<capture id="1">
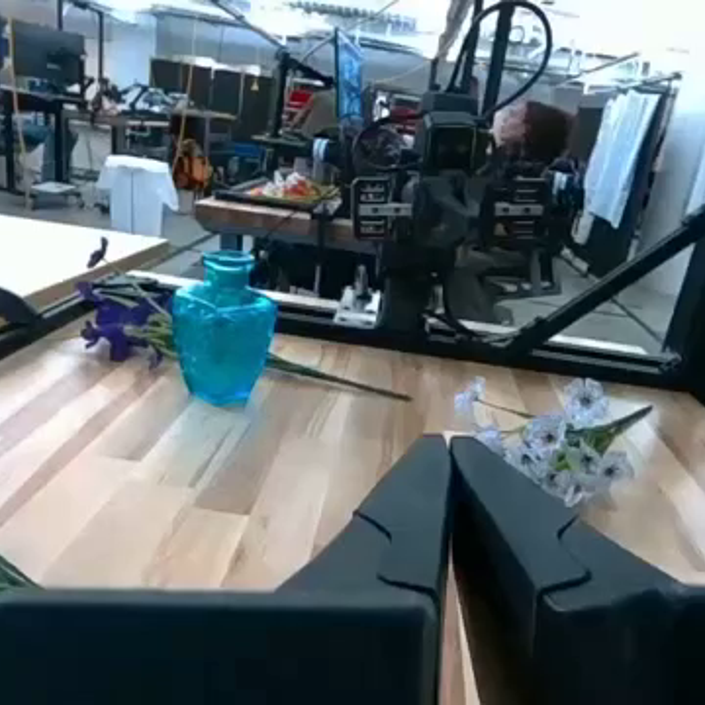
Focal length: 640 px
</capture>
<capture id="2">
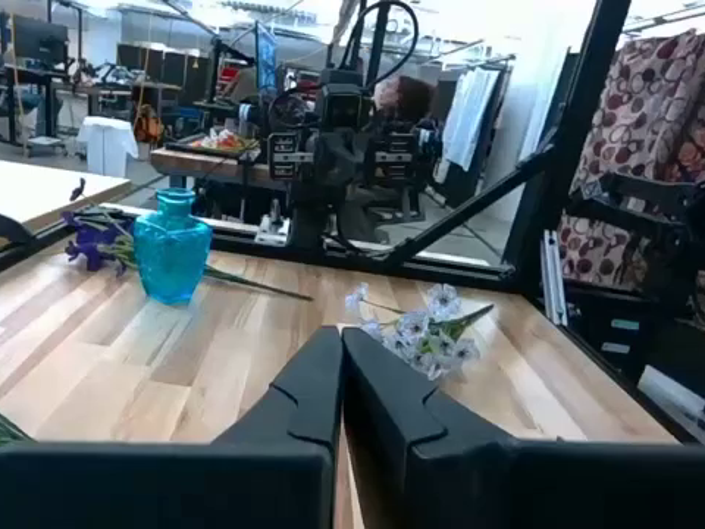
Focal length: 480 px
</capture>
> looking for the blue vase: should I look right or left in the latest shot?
left
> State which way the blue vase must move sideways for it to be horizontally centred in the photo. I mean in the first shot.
right
